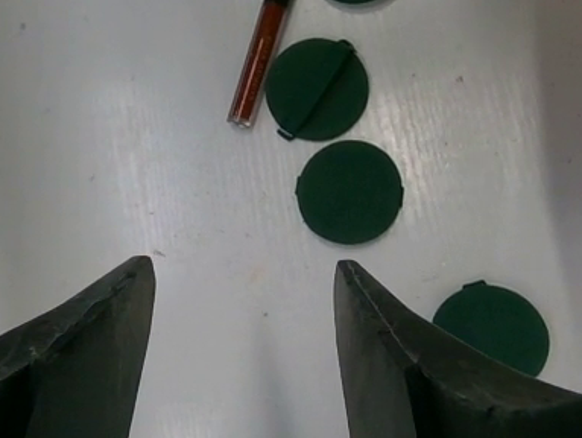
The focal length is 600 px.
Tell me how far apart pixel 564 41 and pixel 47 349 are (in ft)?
0.93

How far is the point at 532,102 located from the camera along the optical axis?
291 mm

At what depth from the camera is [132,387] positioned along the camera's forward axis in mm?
132

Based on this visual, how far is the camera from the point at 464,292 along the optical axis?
286mm

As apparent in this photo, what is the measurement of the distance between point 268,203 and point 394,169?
66 mm

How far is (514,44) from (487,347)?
5.77 inches

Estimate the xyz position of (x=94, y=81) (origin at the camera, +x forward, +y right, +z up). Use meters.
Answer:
(0.332, -0.112, 0.078)

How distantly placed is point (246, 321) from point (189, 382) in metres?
0.04

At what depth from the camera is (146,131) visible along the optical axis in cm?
32.5

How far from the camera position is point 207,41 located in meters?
0.32

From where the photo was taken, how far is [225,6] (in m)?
0.32

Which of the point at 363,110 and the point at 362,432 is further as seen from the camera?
the point at 363,110

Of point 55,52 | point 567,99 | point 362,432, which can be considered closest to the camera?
point 362,432

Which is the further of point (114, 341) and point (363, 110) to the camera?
point (363, 110)

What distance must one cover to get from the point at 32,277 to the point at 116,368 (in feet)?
0.80

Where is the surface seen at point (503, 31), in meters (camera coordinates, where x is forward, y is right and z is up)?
(0.295, 0.105, 0.093)

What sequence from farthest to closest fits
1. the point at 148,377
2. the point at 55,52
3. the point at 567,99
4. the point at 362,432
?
1. the point at 55,52
2. the point at 148,377
3. the point at 567,99
4. the point at 362,432

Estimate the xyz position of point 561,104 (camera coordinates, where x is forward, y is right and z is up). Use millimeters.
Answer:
(288, 129, 55)

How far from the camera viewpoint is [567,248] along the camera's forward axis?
11.19 inches

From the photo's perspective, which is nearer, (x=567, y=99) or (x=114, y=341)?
(x=114, y=341)

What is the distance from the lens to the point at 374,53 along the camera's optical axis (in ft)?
1.00

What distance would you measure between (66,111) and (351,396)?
0.27 metres

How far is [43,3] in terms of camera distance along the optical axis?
0.34 metres
